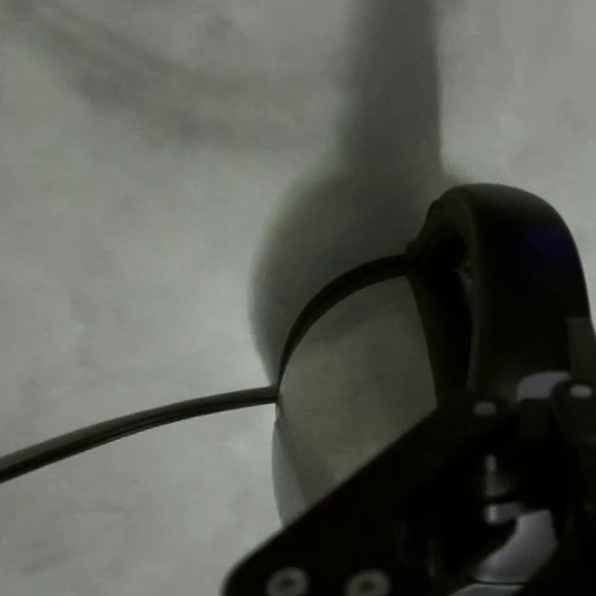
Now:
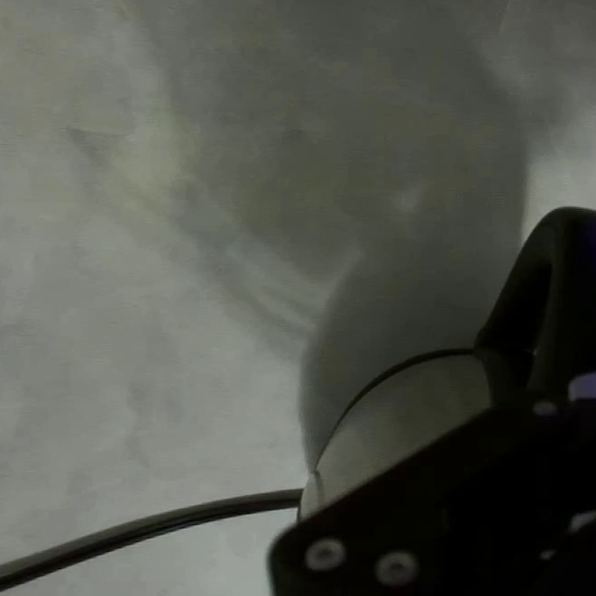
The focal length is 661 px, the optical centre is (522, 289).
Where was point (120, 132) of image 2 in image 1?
[10, 15]
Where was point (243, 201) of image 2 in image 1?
[170, 100]
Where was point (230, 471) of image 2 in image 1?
[188, 372]
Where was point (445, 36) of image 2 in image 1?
out of view
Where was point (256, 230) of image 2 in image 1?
[188, 132]
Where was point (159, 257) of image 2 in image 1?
[81, 162]
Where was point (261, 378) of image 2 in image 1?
[211, 285]
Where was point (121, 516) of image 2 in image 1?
[82, 417]
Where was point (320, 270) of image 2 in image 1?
[263, 176]
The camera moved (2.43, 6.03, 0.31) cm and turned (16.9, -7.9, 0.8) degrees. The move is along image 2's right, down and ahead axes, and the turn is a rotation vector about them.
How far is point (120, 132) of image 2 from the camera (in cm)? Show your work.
In image 1: (10, 15)
Lens distortion: small
Corrected for the turn = (10, 15) rotated by (-16.9, 7.9, -0.8) degrees = (168, 243)
Parallax in y = 243 − 132 = 111 px
Pixels from centre = 243 − 289 = -46 px
Depth = (focal length × move down − pixels from centre × move ahead) / parallax = (661 × 6.03 − (-46) × 0.31) / 111 = (3985.83 − (-14.26)) / 111 = 4000.09 / 111 = 36.0 cm
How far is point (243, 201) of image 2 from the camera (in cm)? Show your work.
In image 1: (170, 100)
Lens distortion: small
Corrected for the turn = (170, 100) rotated by (-16.9, 7.9, -0.8) degrees = (289, 309)
Parallax in y = 309 − 201 = 108 px
Pixels from centre = 309 − 289 = 20 px
Depth = (focal length × move down − pixels from centre × move ahead) / parallax = (661 × 6.03 − 20 × 0.31) / 108 = (3985.83 − 6.2) / 108 = 3979.63 / 108 = 36.8 cm
